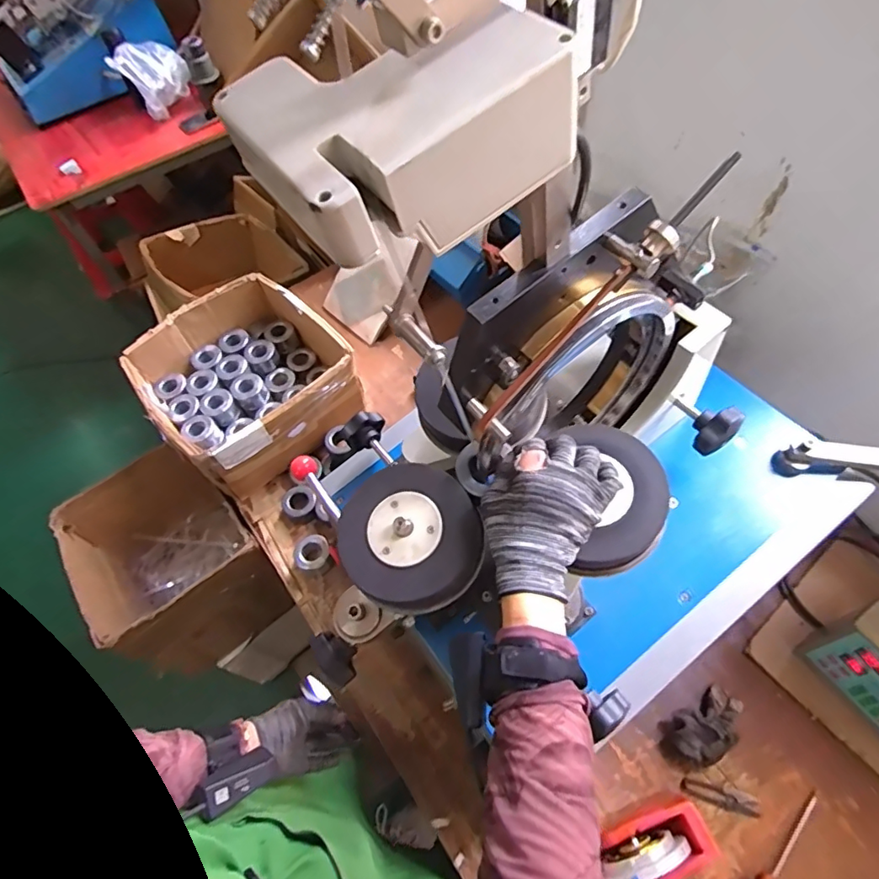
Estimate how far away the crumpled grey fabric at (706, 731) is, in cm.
72.8
